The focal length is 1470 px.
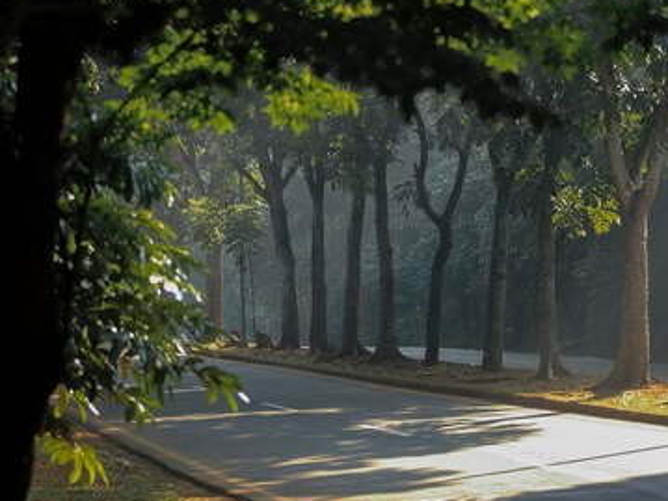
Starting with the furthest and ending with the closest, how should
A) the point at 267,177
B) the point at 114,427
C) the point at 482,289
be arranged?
the point at 482,289 → the point at 267,177 → the point at 114,427

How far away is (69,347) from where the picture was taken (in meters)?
9.11

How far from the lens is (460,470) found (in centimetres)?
1519

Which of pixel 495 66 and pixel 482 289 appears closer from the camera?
pixel 495 66

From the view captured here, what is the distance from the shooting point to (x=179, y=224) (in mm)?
67128

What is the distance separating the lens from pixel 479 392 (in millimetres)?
26852

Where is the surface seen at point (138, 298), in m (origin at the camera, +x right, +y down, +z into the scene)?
(-1.21, 0.30, 9.20)

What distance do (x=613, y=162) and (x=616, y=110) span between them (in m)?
1.04

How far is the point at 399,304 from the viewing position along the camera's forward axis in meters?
63.5

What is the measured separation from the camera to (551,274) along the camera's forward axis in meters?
30.4

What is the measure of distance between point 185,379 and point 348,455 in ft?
49.9

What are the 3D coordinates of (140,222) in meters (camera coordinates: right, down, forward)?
(-1.20, -0.17, 9.20)

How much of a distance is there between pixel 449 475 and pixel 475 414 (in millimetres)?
8014

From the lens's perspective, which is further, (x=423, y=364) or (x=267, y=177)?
(x=267, y=177)

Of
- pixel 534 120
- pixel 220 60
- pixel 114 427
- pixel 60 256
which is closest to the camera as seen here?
pixel 534 120

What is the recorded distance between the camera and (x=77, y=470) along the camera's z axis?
30.7 ft

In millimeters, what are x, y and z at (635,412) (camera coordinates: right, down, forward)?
(4420, 2378, 21394)

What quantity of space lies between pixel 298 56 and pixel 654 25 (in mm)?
1352

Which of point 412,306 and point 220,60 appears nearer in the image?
point 220,60

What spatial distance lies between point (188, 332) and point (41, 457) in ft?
24.1

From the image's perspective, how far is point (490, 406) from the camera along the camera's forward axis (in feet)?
79.9

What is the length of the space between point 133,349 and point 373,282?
60010 mm

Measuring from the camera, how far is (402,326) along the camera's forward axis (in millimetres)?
63174
